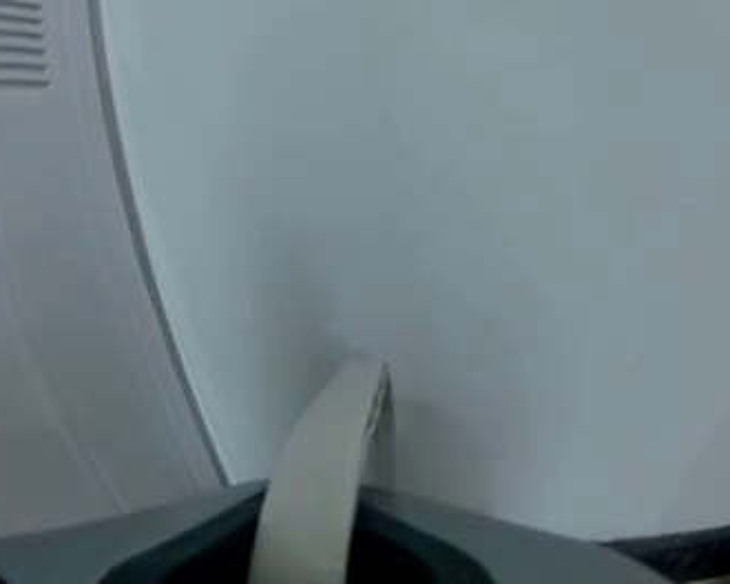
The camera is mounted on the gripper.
How much farther into the scene does point (140, 430) lie than point (49, 255)?
2.6 in
How much farther into the scene does point (133, 439) lie than point (96, 423)?
1.3 in
Between point (551, 425) and point (140, 430), what's the distance?
13.1 in
If I'm looking through this camera, how far away is point (551, 425)?
9.0 in
Distance of point (155, 213) from the lens?
9.3 in
